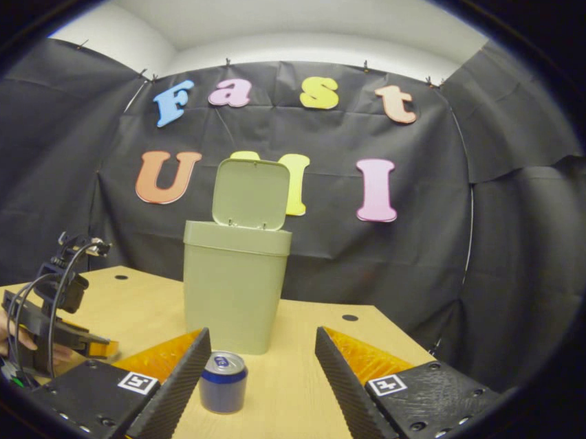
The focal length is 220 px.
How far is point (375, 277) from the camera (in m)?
0.794
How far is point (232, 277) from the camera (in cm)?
38.2
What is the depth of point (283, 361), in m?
0.393
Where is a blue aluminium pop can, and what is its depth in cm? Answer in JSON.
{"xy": [223, 377], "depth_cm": 19.4}
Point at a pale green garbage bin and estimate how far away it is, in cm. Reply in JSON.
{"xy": [235, 244], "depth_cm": 37.7}
